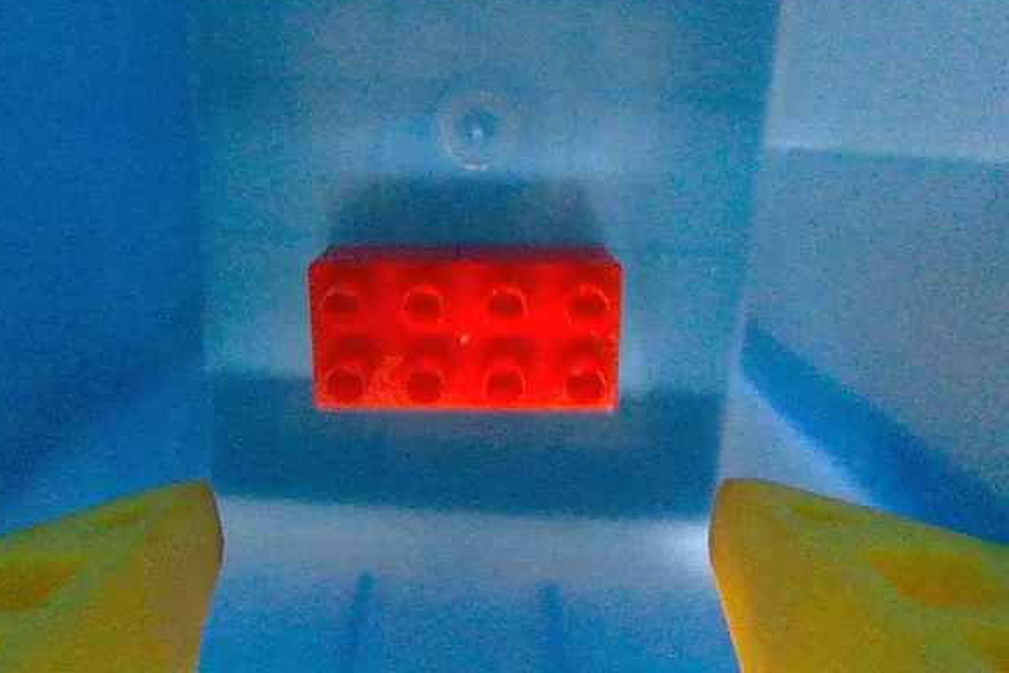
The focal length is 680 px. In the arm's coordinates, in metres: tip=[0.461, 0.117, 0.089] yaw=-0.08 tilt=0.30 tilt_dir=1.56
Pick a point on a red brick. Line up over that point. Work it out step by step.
Red brick: pixel (467, 330)
Spot straight below the gripper: (467, 392)
Error right in the image ≈ 0.000 m
Error up in the image ≈ 0.013 m
Image right, in the arm's axes = (cos(yaw), sin(yaw)) = (cos(-0.08), sin(-0.08)) = (0.997, -0.080)
Image up, in the arm's axes = (-sin(yaw), cos(yaw)) = (0.080, 0.997)
Move = error right × image right + error up × image up = 0.000 × (0.997, -0.080) + 0.013 × (0.080, 0.997) = (0.001, 0.013) m
New position = tip + move = (0.461, 0.117) + (0.001, 0.013) = (0.462, 0.130) m
Length of the move = √(0.001² + 0.013²) = 0.013 m
Already lined up (within 0.02 m)? 0.013 < 0.02, so yes
